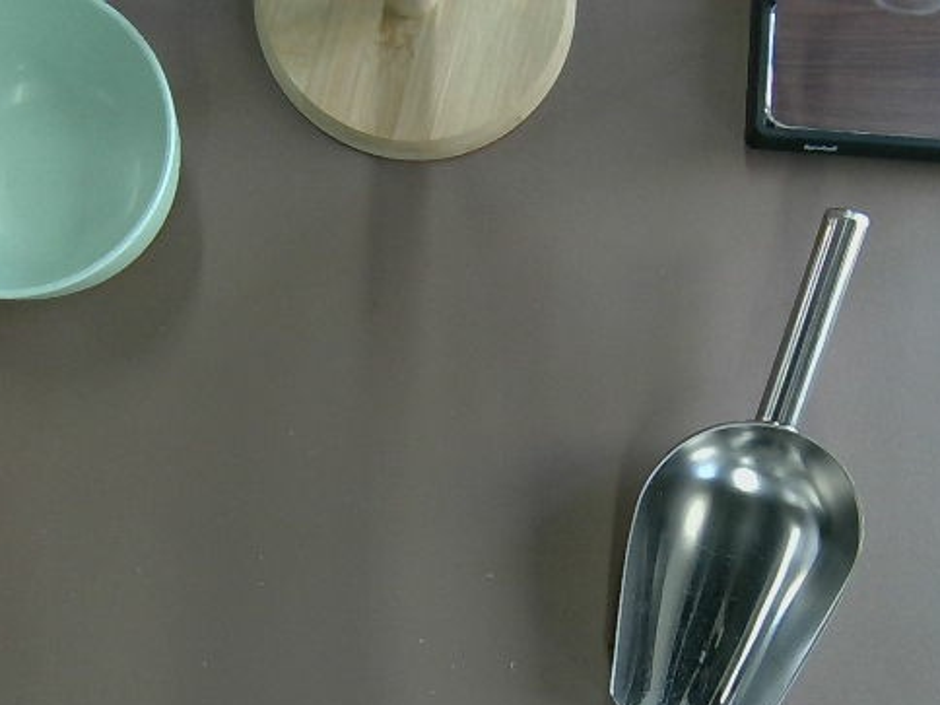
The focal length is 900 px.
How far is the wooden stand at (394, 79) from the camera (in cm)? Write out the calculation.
Physical span ≈ 13.0 cm
Opposite edges: (276, 79), (556, 79)
Apparent span = 556 − 276 = 280 px
Distance from the camera = focal length × physical span ÷ apparent span = 900 × 13.0 ÷ 280 = 41.8 cm
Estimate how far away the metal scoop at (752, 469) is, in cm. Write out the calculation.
Physical span ≈ 8.1 cm
Opposite edges: (690, 438), (860, 523)
Apparent span = √((860 − 690)² + (523 − 438)²) = 190 px
Distance from the camera = focal length × physical span ÷ apparent span = 900 × 8.1 ÷ 190 = 38.4 cm
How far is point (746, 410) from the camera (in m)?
0.421
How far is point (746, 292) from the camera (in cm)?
42.4
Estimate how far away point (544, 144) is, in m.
0.426
